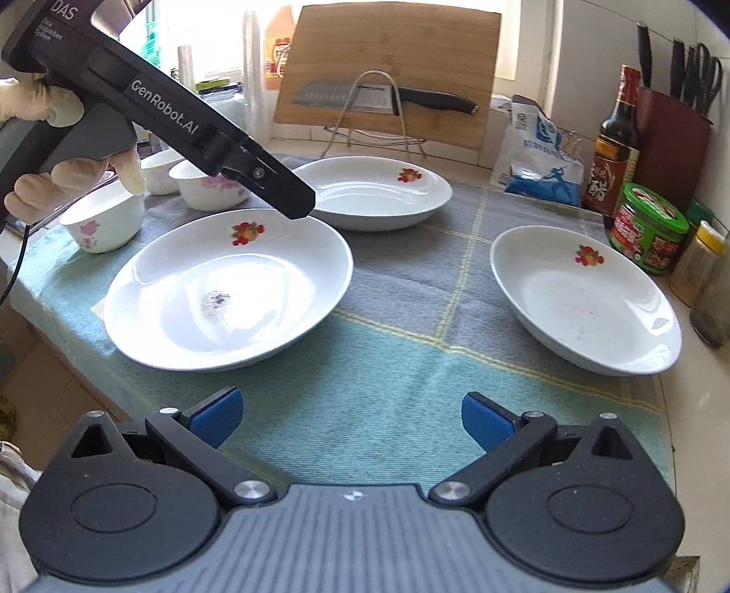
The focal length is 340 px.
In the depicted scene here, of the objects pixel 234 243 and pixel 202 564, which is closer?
pixel 202 564

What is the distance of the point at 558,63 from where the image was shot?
344mm

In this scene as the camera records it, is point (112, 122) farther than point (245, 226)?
No

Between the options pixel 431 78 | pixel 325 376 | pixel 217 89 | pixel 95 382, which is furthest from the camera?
pixel 217 89

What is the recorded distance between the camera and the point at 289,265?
0.259 m

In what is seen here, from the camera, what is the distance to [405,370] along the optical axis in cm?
19.3

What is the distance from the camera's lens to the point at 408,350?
20.6 centimetres

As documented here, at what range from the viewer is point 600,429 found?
0.220 feet

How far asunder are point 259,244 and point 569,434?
0.859ft

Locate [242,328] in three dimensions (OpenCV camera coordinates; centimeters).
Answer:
(-7.2, 1.1, 21.1)

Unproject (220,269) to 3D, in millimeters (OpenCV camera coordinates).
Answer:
(-109, -34, 258)

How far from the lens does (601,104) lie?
1.139 ft

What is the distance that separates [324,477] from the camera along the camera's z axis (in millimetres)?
144

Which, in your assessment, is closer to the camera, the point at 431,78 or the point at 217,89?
the point at 431,78

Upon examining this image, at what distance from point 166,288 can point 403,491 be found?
0.244 m

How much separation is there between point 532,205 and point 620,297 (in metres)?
0.201

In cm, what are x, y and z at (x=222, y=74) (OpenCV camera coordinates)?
(-34.4, -61.9, 67.5)

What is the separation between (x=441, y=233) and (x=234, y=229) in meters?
0.195

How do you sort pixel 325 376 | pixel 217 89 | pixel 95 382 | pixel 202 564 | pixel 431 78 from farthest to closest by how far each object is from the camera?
pixel 217 89
pixel 431 78
pixel 95 382
pixel 325 376
pixel 202 564

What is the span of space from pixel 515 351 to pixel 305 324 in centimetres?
13.6

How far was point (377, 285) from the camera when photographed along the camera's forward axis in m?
0.252

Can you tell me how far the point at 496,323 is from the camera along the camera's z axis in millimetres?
224

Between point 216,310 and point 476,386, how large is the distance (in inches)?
6.93
